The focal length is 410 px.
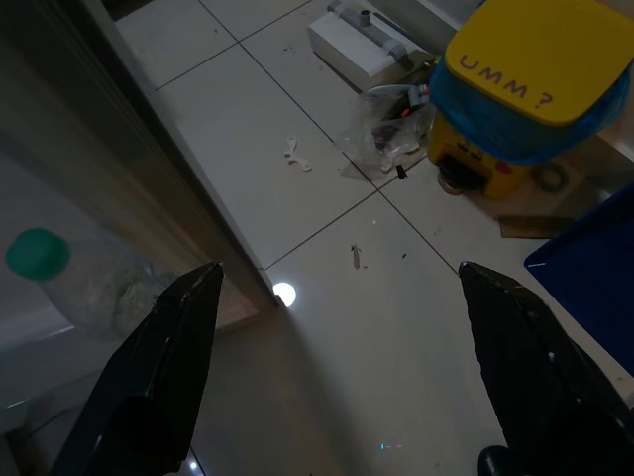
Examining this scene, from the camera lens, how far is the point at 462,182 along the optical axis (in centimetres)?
88.2

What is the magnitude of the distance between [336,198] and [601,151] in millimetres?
561

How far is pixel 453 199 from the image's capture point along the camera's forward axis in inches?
35.52

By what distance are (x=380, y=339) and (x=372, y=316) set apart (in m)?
0.047

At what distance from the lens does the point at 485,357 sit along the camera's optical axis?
95 millimetres

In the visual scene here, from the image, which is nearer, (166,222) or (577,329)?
(166,222)

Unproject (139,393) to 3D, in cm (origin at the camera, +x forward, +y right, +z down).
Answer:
(6.6, -3.0, 2.6)

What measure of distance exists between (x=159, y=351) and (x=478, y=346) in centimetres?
7.3

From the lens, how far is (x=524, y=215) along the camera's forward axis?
873 millimetres

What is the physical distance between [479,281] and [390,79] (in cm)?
95.5

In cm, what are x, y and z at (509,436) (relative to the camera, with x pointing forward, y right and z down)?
(8.2, 3.8, 4.1)

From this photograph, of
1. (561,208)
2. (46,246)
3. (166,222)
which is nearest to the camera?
(46,246)

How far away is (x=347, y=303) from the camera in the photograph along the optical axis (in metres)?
0.824

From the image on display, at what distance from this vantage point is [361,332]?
2.625 feet

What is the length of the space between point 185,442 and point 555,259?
90.2 centimetres

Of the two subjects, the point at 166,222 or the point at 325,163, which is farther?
the point at 325,163

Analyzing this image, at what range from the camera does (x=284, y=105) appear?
1.036m

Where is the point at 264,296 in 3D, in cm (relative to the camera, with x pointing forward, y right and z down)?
(71.3, -9.9, 10.4)

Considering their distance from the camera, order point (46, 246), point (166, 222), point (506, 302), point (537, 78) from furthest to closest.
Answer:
point (537, 78) > point (166, 222) > point (46, 246) > point (506, 302)

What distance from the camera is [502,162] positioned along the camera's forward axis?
30.06 inches

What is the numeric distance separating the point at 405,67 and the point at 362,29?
14.4 cm

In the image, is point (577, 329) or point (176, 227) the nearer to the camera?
point (176, 227)

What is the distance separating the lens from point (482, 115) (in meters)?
0.685
